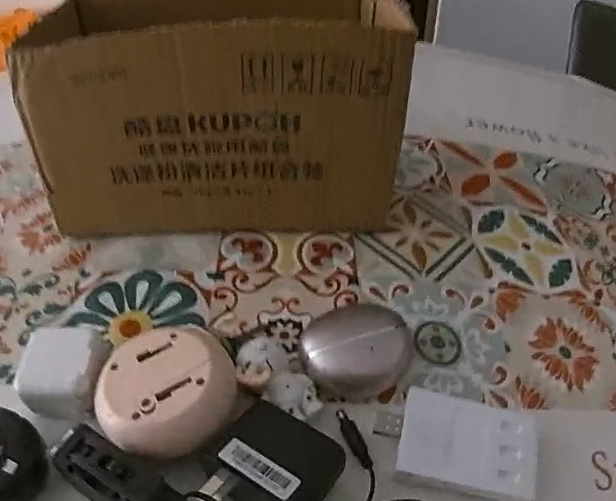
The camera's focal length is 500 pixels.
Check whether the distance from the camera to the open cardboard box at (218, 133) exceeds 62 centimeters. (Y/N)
N
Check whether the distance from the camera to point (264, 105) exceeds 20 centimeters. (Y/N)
Y
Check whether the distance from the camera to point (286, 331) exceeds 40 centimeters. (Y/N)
N
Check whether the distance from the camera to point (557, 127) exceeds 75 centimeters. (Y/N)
N
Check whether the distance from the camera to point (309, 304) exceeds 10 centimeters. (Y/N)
Y
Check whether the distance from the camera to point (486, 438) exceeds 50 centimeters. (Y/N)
N
